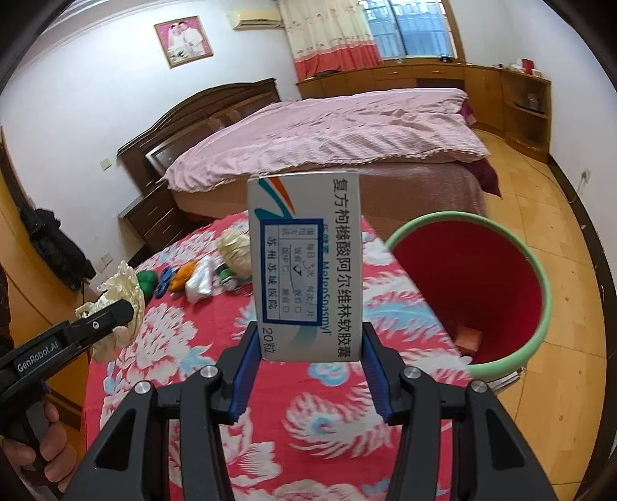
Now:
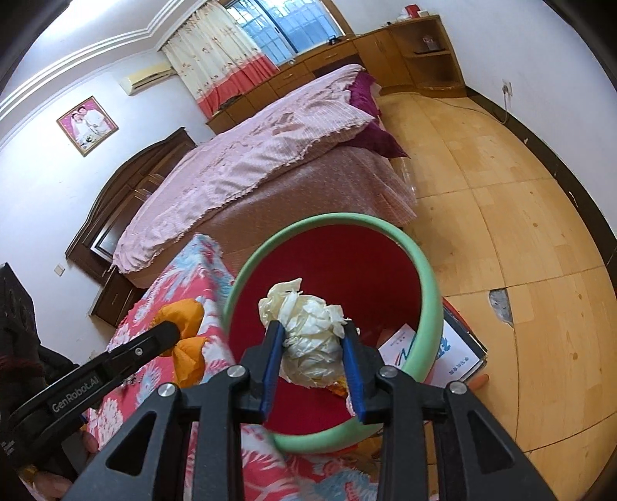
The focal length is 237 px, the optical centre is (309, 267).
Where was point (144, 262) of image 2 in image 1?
[204, 186]
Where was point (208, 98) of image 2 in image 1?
[307, 62]
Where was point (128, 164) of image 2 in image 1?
[212, 91]
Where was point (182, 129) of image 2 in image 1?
[272, 80]
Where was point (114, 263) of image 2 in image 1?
[165, 177]
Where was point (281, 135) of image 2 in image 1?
[405, 128]
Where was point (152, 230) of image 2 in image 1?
[225, 159]
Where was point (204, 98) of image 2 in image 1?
[303, 60]
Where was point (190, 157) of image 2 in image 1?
[274, 109]
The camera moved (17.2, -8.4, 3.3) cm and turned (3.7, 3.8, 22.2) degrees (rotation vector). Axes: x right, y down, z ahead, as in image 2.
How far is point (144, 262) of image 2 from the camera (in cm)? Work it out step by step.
In image 1: (204, 186)
Lens distortion: too large to triangulate
Depth ~ 116.6 cm
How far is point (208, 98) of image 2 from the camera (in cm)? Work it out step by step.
In image 1: (307, 62)
Lens distortion: too large to triangulate
Depth ~ 253.2 cm
